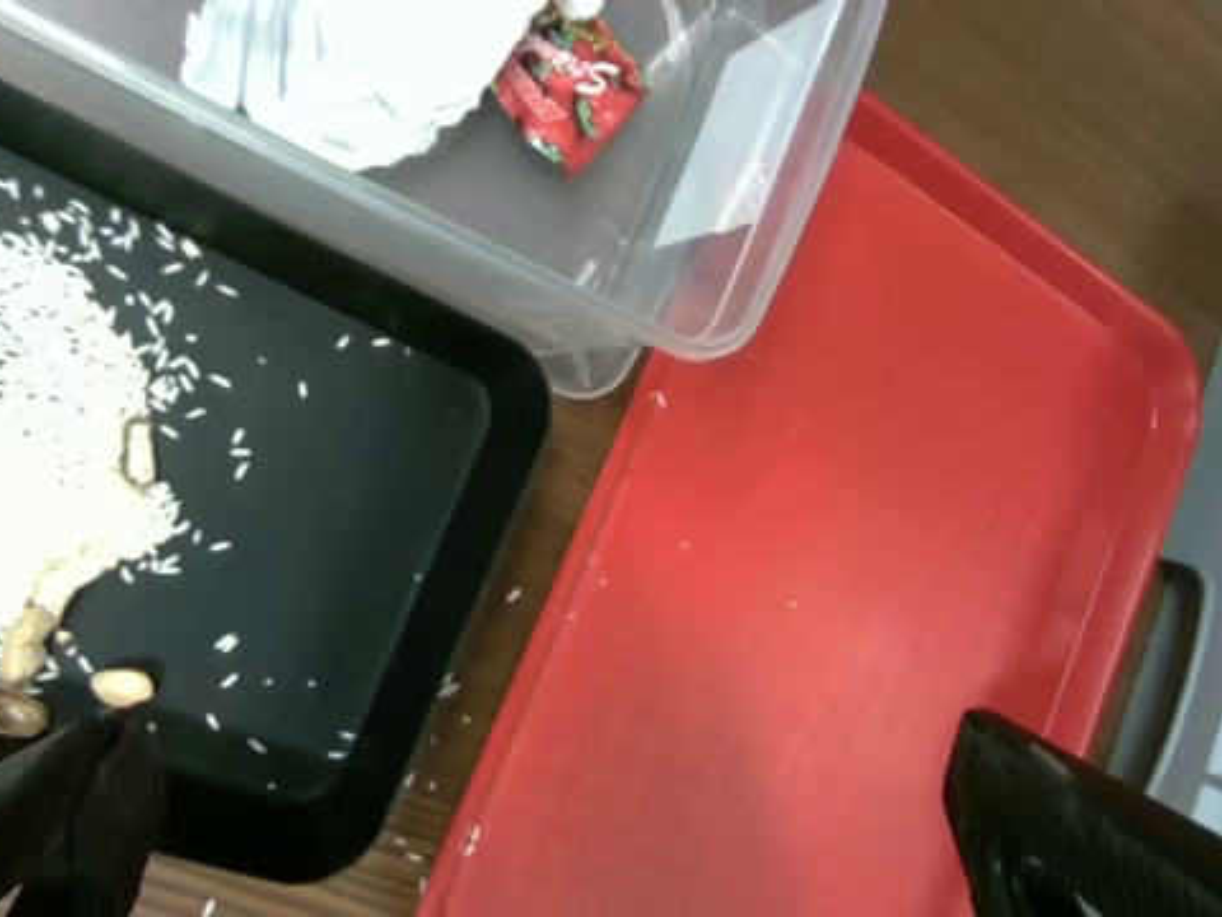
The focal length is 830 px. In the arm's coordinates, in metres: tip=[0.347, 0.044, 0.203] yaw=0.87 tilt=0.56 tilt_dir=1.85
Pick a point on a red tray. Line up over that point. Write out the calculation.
Red tray: pixel (866, 548)
Going straight down, the gripper lands at: (357, 552)
Error right in the image ≈ 0.224 m
Error up in the image ≈ -0.005 m
Image right, in the arm's axes = (cos(yaw), sin(yaw)) = (cos(0.87), sin(0.87)) = (0.645, 0.764)
Image up, in the arm's axes = (-sin(yaw), cos(yaw)) = (-0.764, 0.645)
Move = error right × image right + error up × image up = 0.224 × (0.645, 0.764) + (-0.005) × (-0.764, 0.645) = (0.148, 0.168) m
New position = tip + move = (0.347, 0.044) + (0.148, 0.168) = (0.495, 0.212) m
Distance to move = √(0.148² + 0.168²) = 0.224 m
Already lined up (within 0.02 m)? 0.224 ≥ 0.02, so no
